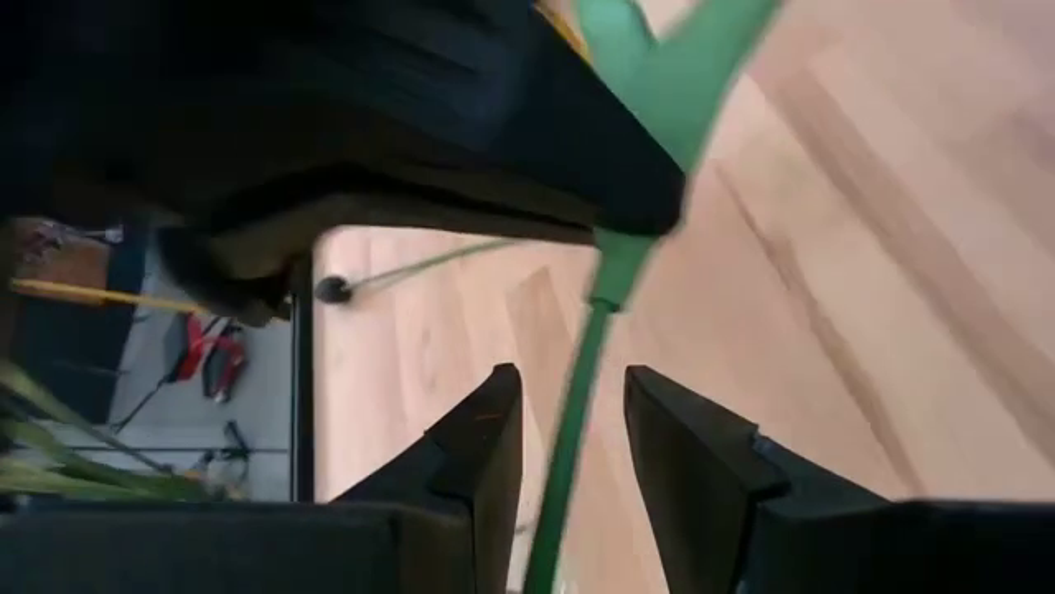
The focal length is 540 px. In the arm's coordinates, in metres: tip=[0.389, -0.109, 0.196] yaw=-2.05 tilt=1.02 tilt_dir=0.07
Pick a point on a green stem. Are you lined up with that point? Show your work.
Green stem: at (597, 314)
Where the gripper would land if lowered straight down: (834, 489)
Error right in the picture ≈ 0.019 m (measured in the arm's xy plane; from this camera angle, the point appears left of the landing spot)
Error up in the picture ≈ 0.004 m
Picture right, in the arm's axes = (cos(yaw), sin(yaw)) = (cos(-2.05), sin(-2.05)) = (-0.461, -0.887)
Picture up, in the arm's axes = (-sin(yaw), cos(yaw)) = (0.887, -0.461)
Move = error right × picture right + error up × picture up = 0.019 × (-0.461, -0.887) + 0.004 × (0.887, -0.461) = (-0.005, -0.019) m
Goal = tip + move = (0.389, -0.109) + (-0.005, -0.019) = (0.384, -0.128) m
Distance to move = √((-0.005)² + (-0.019)²) = 0.01965 m
Lined up (within 0.02 m)? 0.01965 < 0.02, so yes
